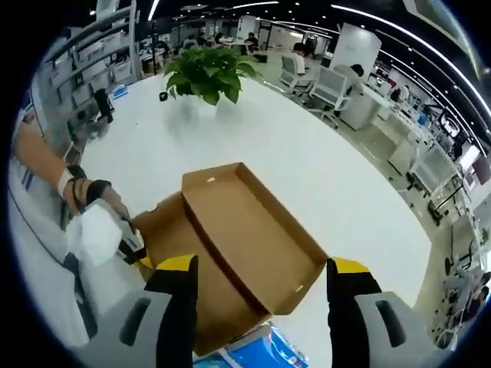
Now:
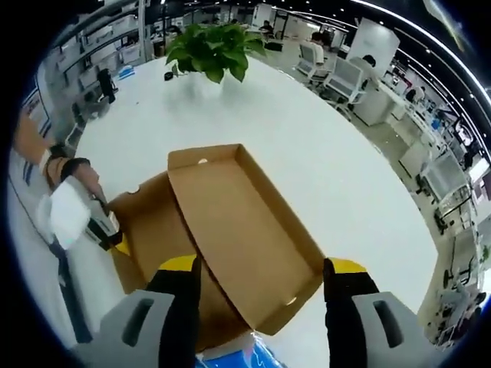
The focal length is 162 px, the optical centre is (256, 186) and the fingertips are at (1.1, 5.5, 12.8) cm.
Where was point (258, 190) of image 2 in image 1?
[260, 201]
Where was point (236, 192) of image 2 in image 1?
[242, 203]
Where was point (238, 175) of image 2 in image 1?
[241, 189]
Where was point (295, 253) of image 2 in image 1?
[298, 249]
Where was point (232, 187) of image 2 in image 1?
[238, 200]
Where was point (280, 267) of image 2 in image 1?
[287, 262]
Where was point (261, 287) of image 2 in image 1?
[274, 279]
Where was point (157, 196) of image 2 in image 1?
[174, 213]
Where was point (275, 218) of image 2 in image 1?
[277, 222]
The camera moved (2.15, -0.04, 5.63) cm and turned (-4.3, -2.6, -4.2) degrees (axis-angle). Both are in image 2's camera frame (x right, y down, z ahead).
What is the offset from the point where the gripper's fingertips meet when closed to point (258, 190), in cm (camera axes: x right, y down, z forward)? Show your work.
Match in image 1: (260, 201)
Lens distortion: too large to triangulate
Depth ≈ 30.9 cm
Right of the camera = (x - centre x) * depth / focal length = (258 - 256) * 30.9 / 162 = 0.4 cm
Down from the camera = (y - centre y) * depth / focal length = (190 - 186) * 30.9 / 162 = 0.8 cm
Offset = (right, down, depth) - fingertips = (0.4, 0.8, 30.9) - (1.1, 5.5, 12.8) = (-0.7, -4.7, 18.1) cm
Between the fingers? no
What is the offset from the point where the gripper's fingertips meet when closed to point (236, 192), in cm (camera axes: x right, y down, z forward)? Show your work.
Match in image 1: (242, 203)
Lens distortion: small
Without the rotation = (242, 203) rotated by (4.3, 2.6, 4.2) degrees = (249, 190)
Disparity in x = 249 - 236 = 13 px
Pixels from centre = 249 - 256 = -7 px
Depth = (focal length * move right - pixels from centre * move ahead) / disparity = (162 * 2.15 - (-7) * 5.63) / 13 = (348.3 - (-39.41)) / 13 = 387.71 / 13 = 29.8 cm
Right of the camera ≈ -3.6 cm
Down from the camera ≈ 0.9 cm
Offset = (right, down, depth) - fingertips = (-3.6, 0.9, 29.8) - (1.1, 5.5, 12.8) = (-4.7, -4.6, 17.0) cm
Between the fingers? no
